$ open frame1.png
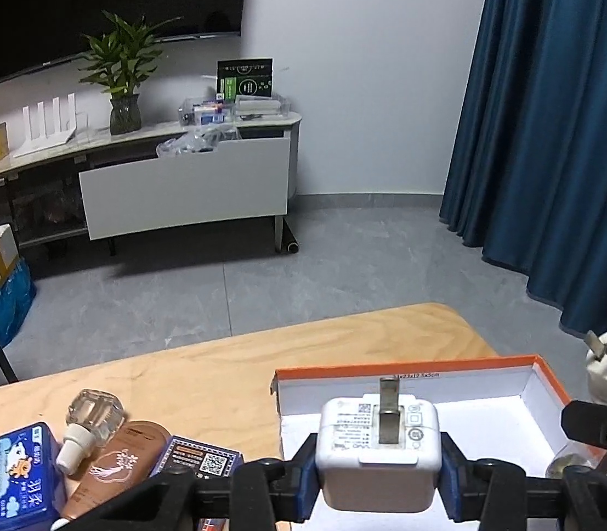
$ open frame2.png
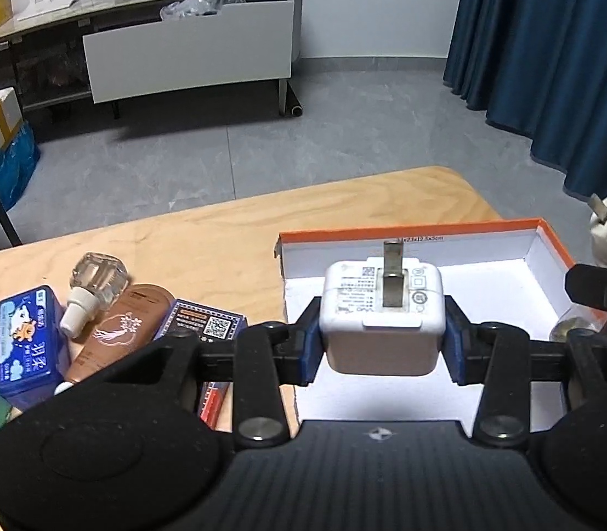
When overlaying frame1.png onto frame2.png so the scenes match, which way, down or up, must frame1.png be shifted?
up
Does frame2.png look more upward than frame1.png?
no
